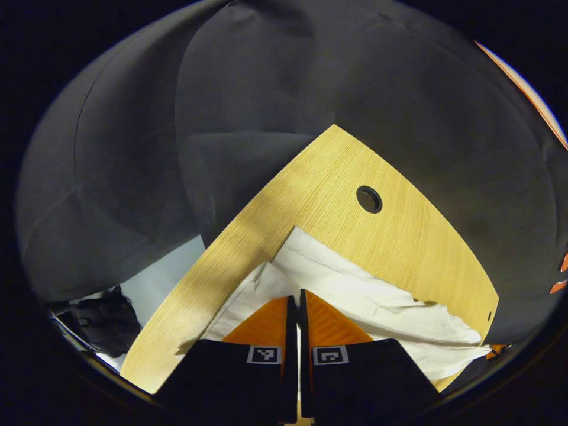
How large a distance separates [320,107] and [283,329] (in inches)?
15.54

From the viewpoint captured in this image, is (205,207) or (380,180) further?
(205,207)

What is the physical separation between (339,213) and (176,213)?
18.73 inches

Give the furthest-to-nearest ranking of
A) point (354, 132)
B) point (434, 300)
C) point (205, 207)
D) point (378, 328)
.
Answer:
point (205, 207) > point (354, 132) > point (434, 300) > point (378, 328)

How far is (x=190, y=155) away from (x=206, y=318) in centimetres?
32.8

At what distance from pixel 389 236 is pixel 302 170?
18.3 cm

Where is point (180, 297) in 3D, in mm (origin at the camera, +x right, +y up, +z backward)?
(-112, -100, -160)

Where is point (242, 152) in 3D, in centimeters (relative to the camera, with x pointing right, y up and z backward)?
(-9.1, 14.8, -38.3)

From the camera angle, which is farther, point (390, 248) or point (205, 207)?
point (205, 207)

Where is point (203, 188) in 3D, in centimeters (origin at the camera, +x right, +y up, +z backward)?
(-19.7, 6.8, -43.1)

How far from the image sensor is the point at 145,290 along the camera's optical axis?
639 mm

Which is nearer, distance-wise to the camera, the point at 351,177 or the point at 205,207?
the point at 351,177

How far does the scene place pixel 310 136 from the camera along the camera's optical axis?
1.303 ft

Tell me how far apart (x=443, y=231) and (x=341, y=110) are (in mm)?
376

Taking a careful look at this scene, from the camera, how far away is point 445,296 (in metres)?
0.245

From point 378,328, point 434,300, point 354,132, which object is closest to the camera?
point 378,328

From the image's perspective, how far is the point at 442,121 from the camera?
189mm

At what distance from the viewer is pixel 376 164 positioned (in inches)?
13.14

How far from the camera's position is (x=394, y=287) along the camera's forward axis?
222 millimetres

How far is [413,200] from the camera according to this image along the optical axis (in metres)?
0.325

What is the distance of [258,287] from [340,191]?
19.3 cm

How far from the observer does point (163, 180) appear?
354mm

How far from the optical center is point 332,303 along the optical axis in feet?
0.628
